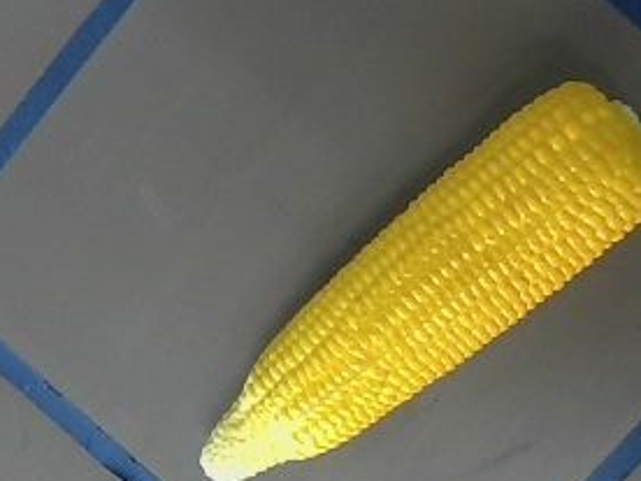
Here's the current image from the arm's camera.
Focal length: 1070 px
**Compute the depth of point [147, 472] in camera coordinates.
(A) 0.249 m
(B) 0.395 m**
(B)

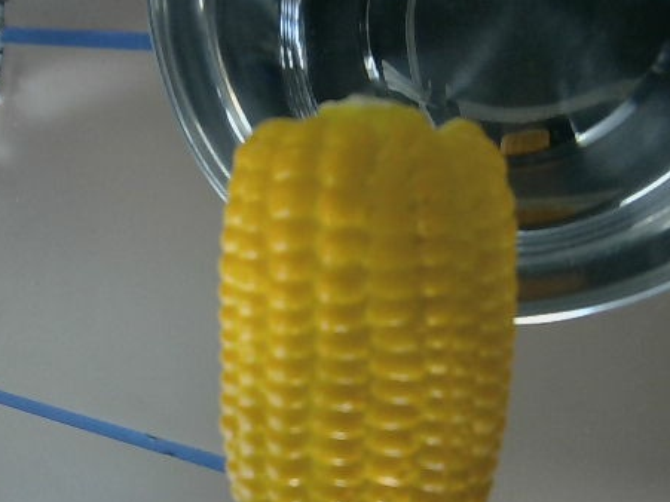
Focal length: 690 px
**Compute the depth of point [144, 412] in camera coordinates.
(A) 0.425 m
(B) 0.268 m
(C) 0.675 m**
(A)

